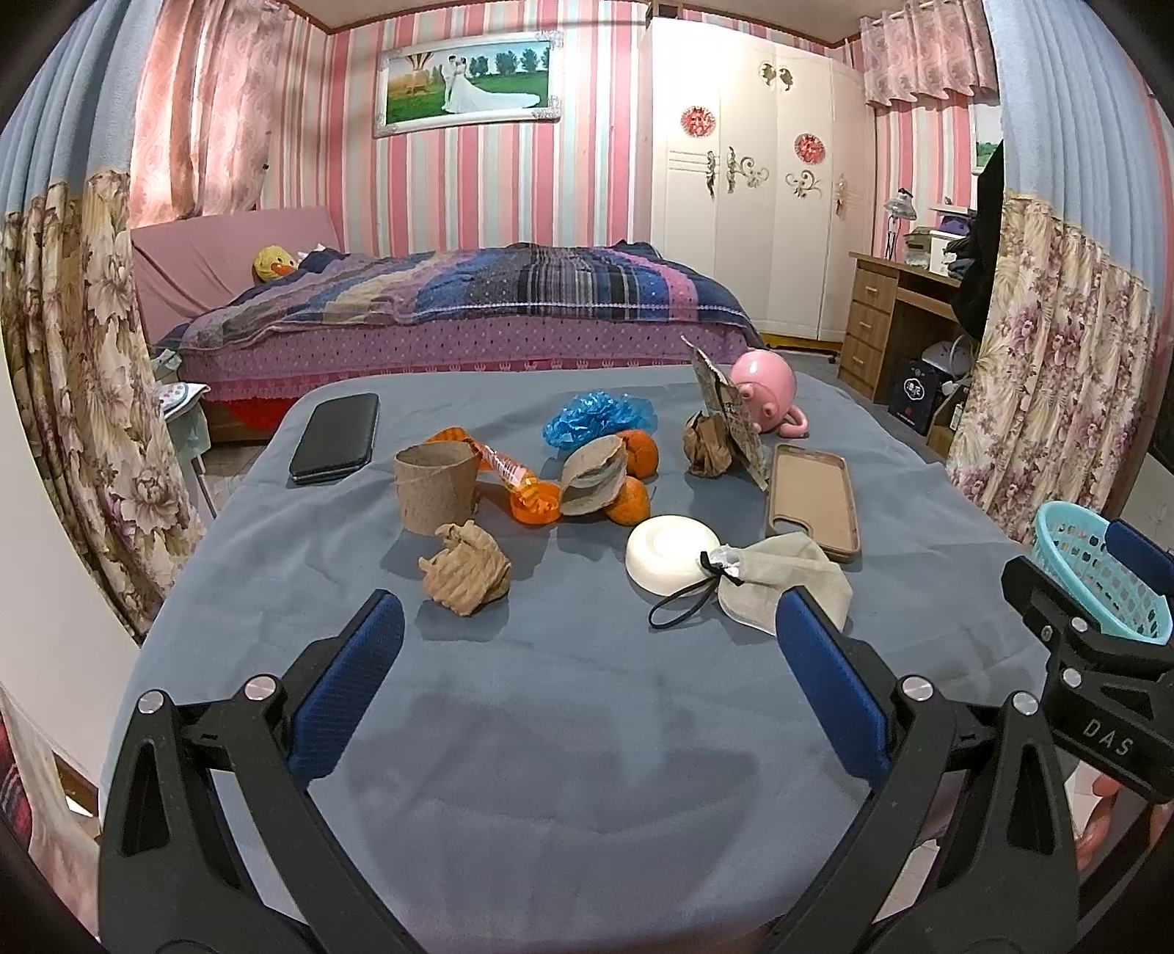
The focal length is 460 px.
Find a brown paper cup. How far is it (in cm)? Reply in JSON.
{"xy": [434, 475], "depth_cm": 28.3}
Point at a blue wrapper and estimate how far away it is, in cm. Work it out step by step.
Position in the image: (593, 415)
Edges: (543, 430), (652, 405)
Apparent size = √((652 − 543)² + (430 − 405)²) = 112 px
Actual size ≈ 10.1 cm
Depth = focal length × actual size / apparent size = 460 × 10.1 / 112 = 41.5 cm
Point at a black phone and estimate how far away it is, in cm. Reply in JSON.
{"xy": [336, 442], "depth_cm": 38.7}
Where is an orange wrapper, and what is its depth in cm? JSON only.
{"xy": [532, 498], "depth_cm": 28.5}
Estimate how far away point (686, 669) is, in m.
0.214
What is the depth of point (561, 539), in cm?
30.5
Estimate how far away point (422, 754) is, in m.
0.167
